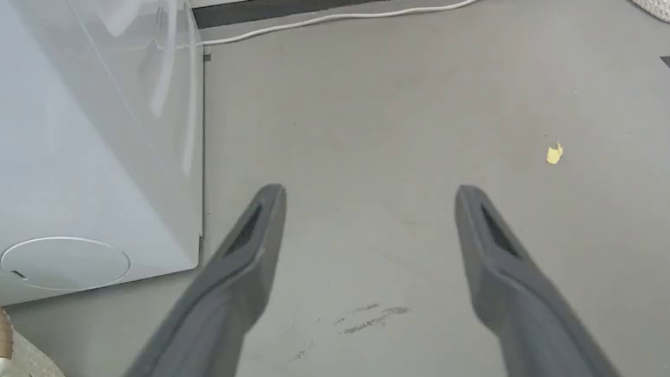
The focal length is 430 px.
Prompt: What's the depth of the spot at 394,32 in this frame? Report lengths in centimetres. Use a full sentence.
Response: The spot at 394,32 sits 79.9 centimetres from the camera.

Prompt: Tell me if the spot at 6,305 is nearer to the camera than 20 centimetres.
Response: No.

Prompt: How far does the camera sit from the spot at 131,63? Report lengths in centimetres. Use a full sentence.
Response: The camera sees the spot at 131,63 at a depth of 39.4 centimetres.

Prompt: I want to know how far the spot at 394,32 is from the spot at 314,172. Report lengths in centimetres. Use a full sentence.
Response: The actual distance between the spot at 394,32 and the spot at 314,172 is close to 35.8 centimetres.

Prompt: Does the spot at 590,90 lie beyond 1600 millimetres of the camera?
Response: No.

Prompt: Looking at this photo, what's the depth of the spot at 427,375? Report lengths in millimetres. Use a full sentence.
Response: The spot at 427,375 has a depth from the camera of 450 millimetres.

